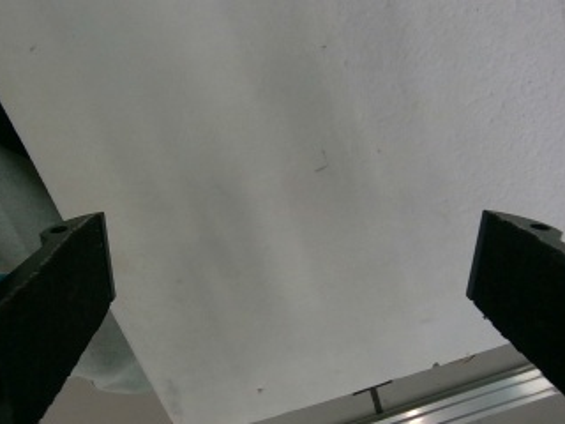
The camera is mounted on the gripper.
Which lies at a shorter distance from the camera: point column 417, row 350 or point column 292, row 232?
Point column 292, row 232, I think.

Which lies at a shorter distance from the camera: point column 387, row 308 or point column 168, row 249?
Point column 168, row 249, I think.

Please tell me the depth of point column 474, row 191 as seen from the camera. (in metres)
About 0.164 m from the camera.

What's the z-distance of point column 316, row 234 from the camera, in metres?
Close to 0.158 m.

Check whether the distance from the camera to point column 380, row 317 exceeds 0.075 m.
yes

